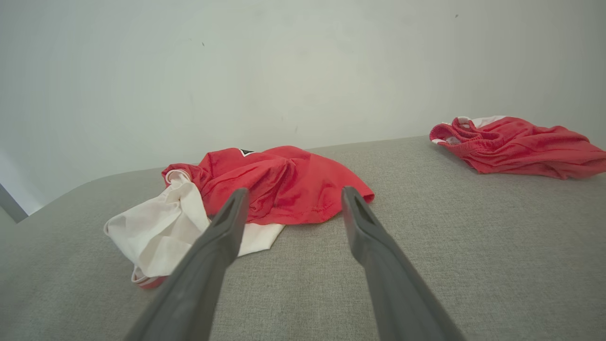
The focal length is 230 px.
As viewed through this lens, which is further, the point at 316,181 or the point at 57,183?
the point at 57,183

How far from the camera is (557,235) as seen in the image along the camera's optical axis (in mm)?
201

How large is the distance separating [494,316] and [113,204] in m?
0.504

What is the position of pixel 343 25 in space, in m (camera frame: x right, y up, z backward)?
(0.091, 0.371, -0.520)

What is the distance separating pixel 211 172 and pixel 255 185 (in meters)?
0.082

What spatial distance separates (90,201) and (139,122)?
0.366 m

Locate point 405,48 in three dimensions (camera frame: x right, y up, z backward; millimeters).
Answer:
(234, 325, -528)

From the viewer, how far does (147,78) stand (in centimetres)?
62.1

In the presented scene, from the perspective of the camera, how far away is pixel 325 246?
23.1 cm

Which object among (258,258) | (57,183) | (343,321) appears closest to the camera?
(343,321)

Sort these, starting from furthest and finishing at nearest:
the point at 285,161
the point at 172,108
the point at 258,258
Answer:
the point at 172,108
the point at 285,161
the point at 258,258

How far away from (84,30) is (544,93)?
1184 mm

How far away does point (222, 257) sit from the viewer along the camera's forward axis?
77 mm

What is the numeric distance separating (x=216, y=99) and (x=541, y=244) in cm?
69.0

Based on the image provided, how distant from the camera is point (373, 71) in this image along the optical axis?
1.831 ft

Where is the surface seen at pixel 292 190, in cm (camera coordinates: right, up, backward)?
(-1.3, -0.2, -26.7)

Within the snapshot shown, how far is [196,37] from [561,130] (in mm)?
728

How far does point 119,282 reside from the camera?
0.763 ft

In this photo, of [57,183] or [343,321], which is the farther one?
[57,183]

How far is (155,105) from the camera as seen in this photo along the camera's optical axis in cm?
65.6

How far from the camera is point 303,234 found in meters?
0.248

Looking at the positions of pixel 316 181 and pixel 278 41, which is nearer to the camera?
pixel 316 181

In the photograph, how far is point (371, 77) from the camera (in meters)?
0.565
